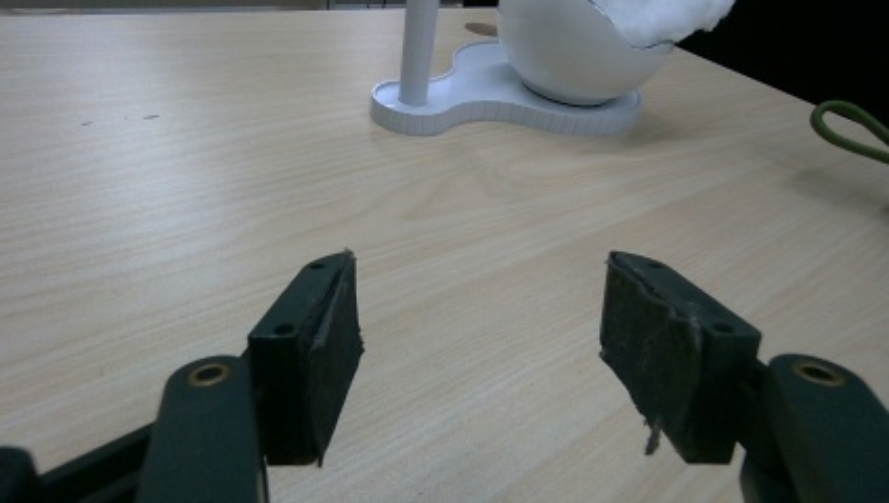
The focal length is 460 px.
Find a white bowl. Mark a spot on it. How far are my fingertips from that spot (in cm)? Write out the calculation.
Where the fingertips would meet: at (483, 281), depth ≈ 11.4 cm
White bowl: at (575, 61), depth ≈ 31.2 cm
Ahead = object depth − fingertip depth = 31.2 − 11.4 = 19.8 cm
Right of the fingertips ≈ 8.1 cm
Down from the fingertips ≈ -13.8 cm
Straight-line distance = √(ahead² + right² + down²) = √(19.8² + 8.1² + (-13.8)²) = 25.5 cm
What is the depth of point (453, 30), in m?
0.506
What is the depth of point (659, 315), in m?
0.080
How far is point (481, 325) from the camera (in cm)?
19.4
